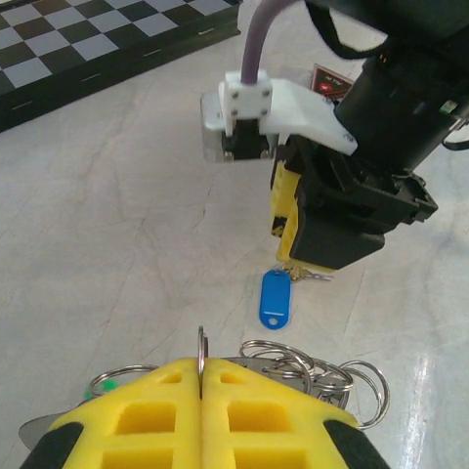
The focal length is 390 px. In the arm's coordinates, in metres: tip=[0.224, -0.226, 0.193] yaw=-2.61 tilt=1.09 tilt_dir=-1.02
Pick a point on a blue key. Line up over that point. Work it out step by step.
Blue key: at (275, 312)
Where the gripper would land: (207, 462)
Error right in the image ≈ 0.051 m
Error up in the image ≈ 0.096 m
Image right, in the arm's axes = (cos(yaw), sin(yaw)) = (cos(-2.61), sin(-2.61)) = (-0.862, -0.507)
Image up, in the arm's axes = (-sin(yaw), cos(yaw)) = (0.507, -0.862)
Move = error right × image right + error up × image up = 0.051 × (-0.862, -0.507) + 0.096 × (0.507, -0.862) = (0.005, -0.109) m
Goal = tip + move = (0.224, -0.226) + (0.005, -0.109) = (0.229, -0.335) m
Length of the move = √(0.005² + (-0.109)²) = 0.109 m
Already lined up (within 0.02 m)? 0.109 ≥ 0.02, so no
